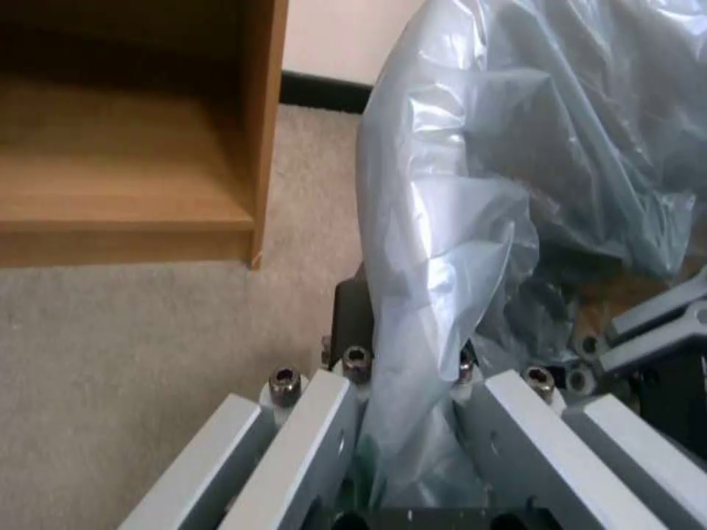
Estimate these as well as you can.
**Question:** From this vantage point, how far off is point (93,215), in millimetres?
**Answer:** The camera is separated from point (93,215) by 390 mm.

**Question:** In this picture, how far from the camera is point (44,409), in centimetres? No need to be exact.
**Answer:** In this image, the depth of point (44,409) is roughly 34 cm.

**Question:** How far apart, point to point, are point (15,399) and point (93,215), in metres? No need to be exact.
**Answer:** The distance separating point (15,399) and point (93,215) is roughly 0.15 m.

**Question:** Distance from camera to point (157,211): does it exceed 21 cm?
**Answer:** yes

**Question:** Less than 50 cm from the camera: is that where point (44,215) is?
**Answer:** yes

